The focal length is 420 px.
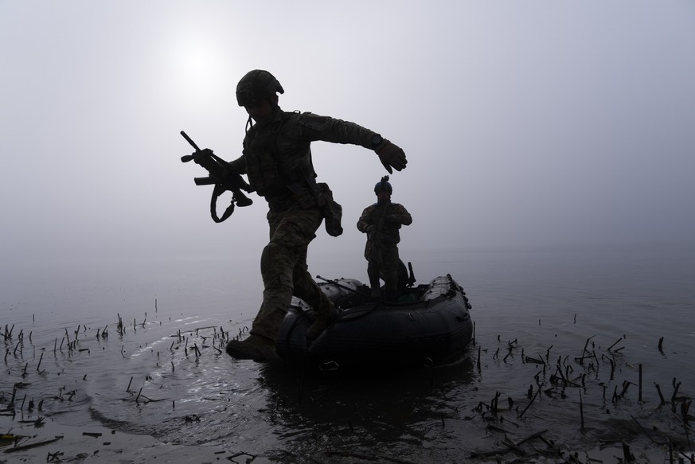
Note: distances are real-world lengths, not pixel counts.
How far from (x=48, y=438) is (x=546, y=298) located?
49.9 ft

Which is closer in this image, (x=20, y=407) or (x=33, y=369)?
(x=20, y=407)

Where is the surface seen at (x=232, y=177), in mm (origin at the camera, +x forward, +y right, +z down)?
(4699, -1303, -620)

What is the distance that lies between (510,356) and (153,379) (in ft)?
18.3

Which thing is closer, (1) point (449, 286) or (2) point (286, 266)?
(2) point (286, 266)

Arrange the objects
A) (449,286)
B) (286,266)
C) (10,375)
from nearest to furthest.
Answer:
(286,266)
(10,375)
(449,286)

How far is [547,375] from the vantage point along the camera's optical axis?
18.7ft

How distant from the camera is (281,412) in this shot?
176 inches

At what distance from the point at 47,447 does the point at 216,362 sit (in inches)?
130

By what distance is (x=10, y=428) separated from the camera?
4.14m

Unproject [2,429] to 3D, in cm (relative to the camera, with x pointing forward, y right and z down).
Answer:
(415, -344, 197)

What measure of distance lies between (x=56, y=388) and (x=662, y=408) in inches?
289

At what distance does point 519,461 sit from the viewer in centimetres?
320

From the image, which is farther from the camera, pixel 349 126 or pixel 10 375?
pixel 10 375

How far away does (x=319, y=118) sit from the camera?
4.26 meters

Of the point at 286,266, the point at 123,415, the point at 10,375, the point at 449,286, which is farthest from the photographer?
the point at 449,286

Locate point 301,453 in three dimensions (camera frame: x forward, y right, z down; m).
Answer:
(3.44, -0.38, 1.83)

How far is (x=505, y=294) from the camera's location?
17188 millimetres

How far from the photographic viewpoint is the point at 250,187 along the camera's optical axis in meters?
4.68

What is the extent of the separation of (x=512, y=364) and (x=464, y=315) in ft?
3.45

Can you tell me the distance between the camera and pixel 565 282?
21.4 metres

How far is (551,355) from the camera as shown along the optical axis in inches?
273

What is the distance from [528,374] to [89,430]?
17.5ft
